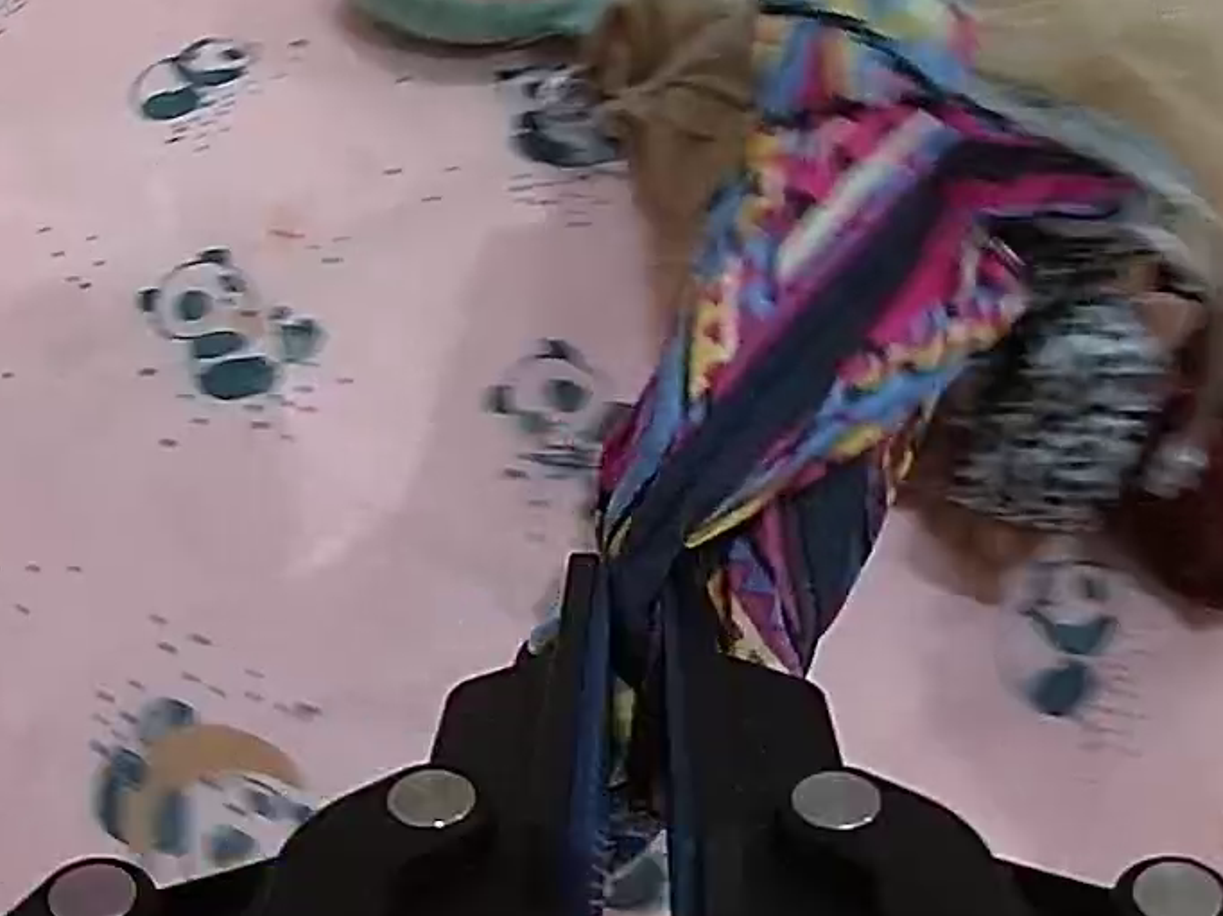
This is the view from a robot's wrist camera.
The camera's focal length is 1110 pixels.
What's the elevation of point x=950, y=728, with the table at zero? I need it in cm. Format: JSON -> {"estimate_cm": 0.0}
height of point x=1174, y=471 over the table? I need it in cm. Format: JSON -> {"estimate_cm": 2.8}
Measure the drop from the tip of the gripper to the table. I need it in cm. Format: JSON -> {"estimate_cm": 4.6}
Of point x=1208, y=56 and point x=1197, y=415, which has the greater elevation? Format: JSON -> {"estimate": "point x=1208, y=56"}
